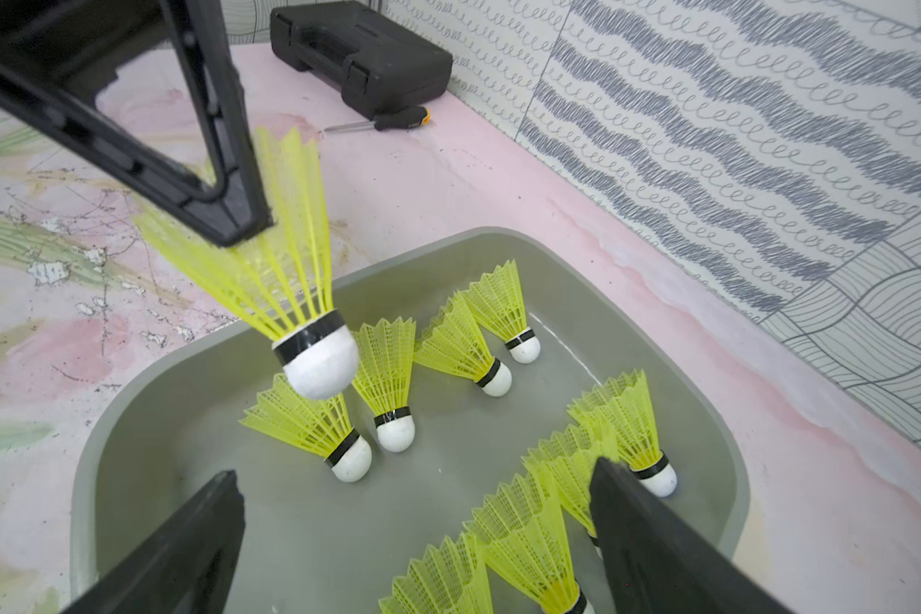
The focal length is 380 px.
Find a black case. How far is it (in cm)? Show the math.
Position in the image: (387, 67)
Opposite edges: (273, 9), (432, 99)
Apparent span = √((432 − 273)² + (99 − 9)²) = 183 px
Physical span ≈ 26.5 cm
Depth = focal length × physical span ÷ apparent span = 380 × 26.5 ÷ 183 = 55.0 cm
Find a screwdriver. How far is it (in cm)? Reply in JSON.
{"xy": [414, 117], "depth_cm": 53.8}
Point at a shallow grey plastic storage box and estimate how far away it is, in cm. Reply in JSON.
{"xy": [331, 536], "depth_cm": 22.4}
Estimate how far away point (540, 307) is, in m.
0.359
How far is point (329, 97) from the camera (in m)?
0.562
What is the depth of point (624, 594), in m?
0.082
